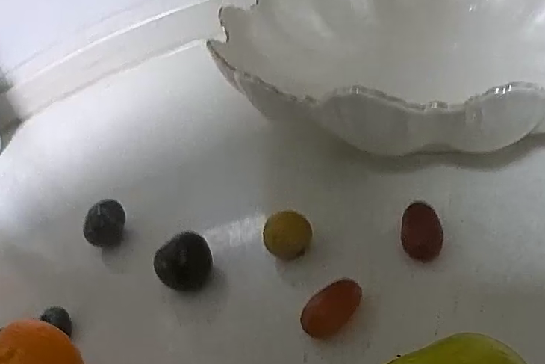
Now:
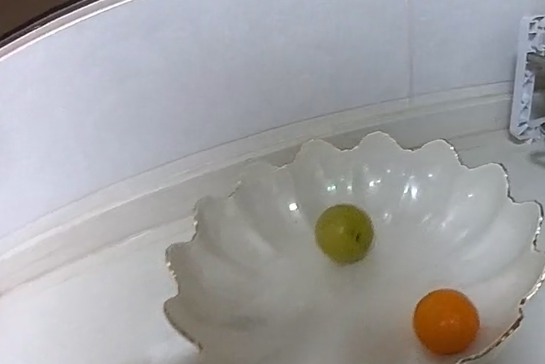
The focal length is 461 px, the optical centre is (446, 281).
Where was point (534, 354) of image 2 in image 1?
out of view
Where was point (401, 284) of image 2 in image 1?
[480, 68]
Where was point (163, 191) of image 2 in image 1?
out of view
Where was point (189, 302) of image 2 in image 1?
[237, 52]
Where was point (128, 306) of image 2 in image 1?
[168, 96]
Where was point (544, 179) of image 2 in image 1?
out of view
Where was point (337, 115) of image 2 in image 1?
out of view
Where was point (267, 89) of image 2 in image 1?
out of view
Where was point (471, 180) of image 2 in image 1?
out of view
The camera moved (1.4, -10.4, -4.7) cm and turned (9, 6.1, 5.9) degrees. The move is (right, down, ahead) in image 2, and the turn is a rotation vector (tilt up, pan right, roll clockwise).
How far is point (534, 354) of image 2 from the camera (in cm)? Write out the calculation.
In image 1: out of view, so can't triangulate
Estimated depth ~ 33.2 cm
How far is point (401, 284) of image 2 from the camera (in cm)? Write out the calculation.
In image 1: (480, 68)
Lens distortion: too large to triangulate
Estimated depth ~ 36.7 cm
